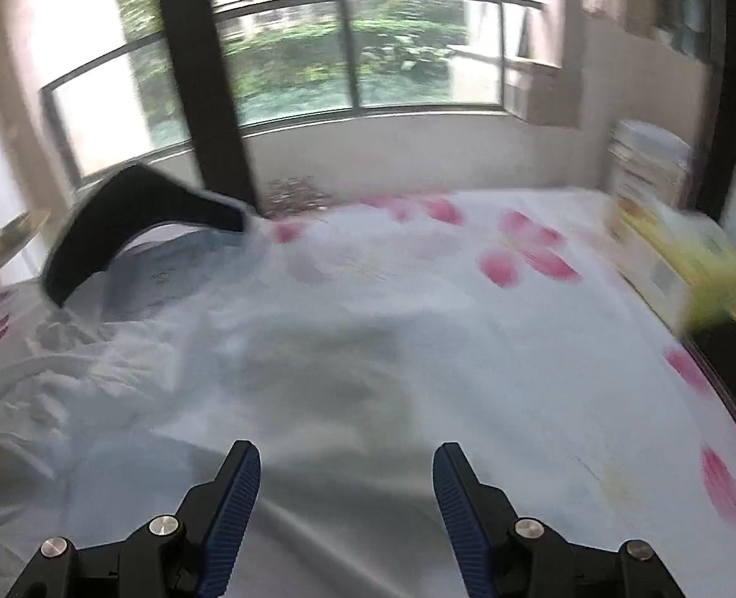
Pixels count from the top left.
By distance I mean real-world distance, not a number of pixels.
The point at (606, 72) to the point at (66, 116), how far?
around 261.6 centimeters
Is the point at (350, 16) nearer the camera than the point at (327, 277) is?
nope
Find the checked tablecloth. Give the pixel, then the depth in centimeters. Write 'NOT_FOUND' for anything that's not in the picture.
NOT_FOUND
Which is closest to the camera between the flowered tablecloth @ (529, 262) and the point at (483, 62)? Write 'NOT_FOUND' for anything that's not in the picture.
the flowered tablecloth @ (529, 262)
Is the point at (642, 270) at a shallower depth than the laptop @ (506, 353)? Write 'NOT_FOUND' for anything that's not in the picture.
NOT_FOUND
